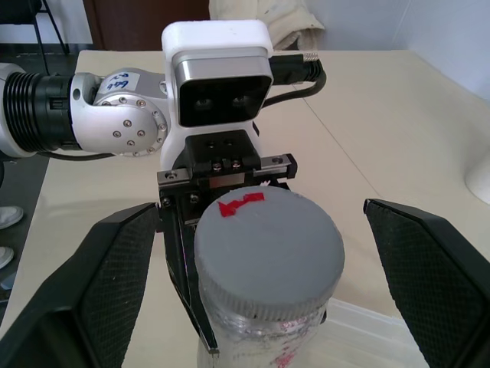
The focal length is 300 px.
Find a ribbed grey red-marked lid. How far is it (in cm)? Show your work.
Position in the image: (269, 248)
Edge pixels: (195, 253), (344, 253)
Apparent size = 344 - 195 = 149 px
Real size ≈ 4.3 cm
Depth = focal length * real size / apparent size = 300 * 4.3 / 149 = 8.7 cm
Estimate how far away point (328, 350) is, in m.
0.236
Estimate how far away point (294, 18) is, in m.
1.054
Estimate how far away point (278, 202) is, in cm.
10.2
